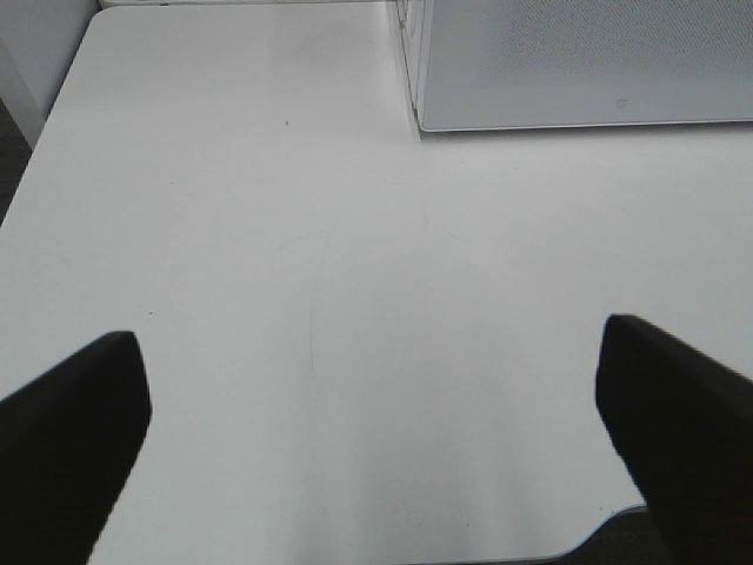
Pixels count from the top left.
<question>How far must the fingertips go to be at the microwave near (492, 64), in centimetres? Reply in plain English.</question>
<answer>The separation between the fingertips and the microwave near (492, 64) measures 41.4 cm.</answer>
